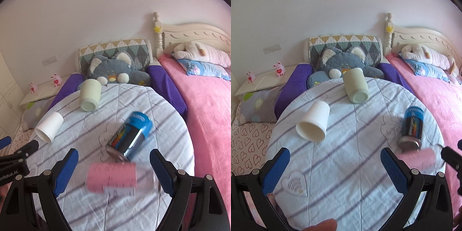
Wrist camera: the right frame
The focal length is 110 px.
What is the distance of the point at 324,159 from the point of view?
0.23 meters

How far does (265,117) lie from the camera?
786 mm

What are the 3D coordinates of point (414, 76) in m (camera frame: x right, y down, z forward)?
(0.602, -0.334, 0.783)

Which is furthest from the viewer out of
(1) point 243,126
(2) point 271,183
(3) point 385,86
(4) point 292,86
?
(1) point 243,126

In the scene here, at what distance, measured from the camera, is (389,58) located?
1.00 metres

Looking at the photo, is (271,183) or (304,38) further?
(304,38)

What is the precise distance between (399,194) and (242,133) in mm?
1282

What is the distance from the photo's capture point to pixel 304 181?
196mm

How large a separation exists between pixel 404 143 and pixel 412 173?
0.18m

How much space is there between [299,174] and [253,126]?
3.197 ft

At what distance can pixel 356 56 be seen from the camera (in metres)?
0.82

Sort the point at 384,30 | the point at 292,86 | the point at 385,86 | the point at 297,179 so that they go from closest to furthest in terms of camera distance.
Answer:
the point at 297,179
the point at 385,86
the point at 292,86
the point at 384,30

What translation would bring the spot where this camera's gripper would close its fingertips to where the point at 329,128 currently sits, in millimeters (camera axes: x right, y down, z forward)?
(-32, -3, 163)

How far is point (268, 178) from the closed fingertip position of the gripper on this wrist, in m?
0.09

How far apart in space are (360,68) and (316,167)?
82.1cm

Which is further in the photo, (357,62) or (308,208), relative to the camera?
(357,62)

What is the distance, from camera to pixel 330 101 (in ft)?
1.17

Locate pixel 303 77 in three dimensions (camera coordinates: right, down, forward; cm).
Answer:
(-32.8, -29.3, 76.2)

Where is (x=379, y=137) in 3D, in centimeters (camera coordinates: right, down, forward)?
(8.9, 5.7, 27.5)

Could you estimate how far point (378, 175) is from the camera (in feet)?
0.70

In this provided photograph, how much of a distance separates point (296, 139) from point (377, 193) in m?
0.24

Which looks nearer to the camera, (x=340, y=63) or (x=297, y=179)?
(x=297, y=179)

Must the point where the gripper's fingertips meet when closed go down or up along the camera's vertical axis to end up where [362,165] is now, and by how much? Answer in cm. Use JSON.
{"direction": "down", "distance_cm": 7.7}

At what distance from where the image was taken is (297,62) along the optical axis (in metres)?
1.10

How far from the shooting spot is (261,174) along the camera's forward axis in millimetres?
54

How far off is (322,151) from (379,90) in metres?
0.30

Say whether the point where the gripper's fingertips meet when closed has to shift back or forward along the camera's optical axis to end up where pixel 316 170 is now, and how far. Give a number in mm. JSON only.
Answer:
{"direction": "forward", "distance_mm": 87}
